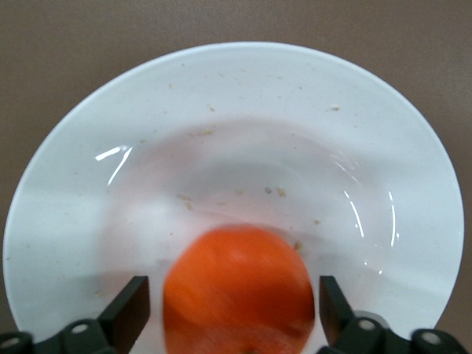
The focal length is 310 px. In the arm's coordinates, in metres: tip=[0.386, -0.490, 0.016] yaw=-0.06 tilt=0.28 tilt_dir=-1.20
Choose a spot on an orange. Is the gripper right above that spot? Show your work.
Orange: at (239, 288)
Spot straight below the gripper: (234, 283)
Error right in the image: about 0.001 m
Error up in the image: about 0.021 m
Image right, in the arm's axes = (cos(yaw), sin(yaw)) = (cos(-0.06), sin(-0.06)) = (0.998, -0.060)
Image up, in the arm's axes = (-sin(yaw), cos(yaw)) = (0.060, 0.998)
Move = error right * image right + error up * image up = 0.001 * (0.998, -0.060) + 0.021 * (0.060, 0.998) = (0.002, 0.021) m
Target = tip + move = (0.386, -0.490) + (0.002, 0.021) = (0.388, -0.469) m
Distance to move = sqrt(0.002^2 + 0.021^2) = 0.021 m
Lined up (within 0.02 m)? 0.021 >= 0.02, so no
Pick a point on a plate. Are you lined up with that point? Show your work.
Plate: at (236, 103)
Spot straight below the gripper: (234, 283)
Error right in the image: about 0.005 m
Error up in the image: about 0.094 m
Image right, in the arm's axes = (cos(yaw), sin(yaw)) = (cos(-0.06), sin(-0.06)) = (0.998, -0.060)
Image up, in the arm's axes = (-sin(yaw), cos(yaw)) = (0.060, 0.998)
Move = error right * image right + error up * image up = 0.005 * (0.998, -0.060) + 0.094 * (0.060, 0.998) = (0.011, 0.094) m
Target = tip + move = (0.386, -0.490) + (0.011, 0.094) = (0.397, -0.396) m
Distance to move = sqrt(0.011^2 + 0.094^2) = 0.095 m
Lined up (within 0.02 m)? 0.095 >= 0.02, so no
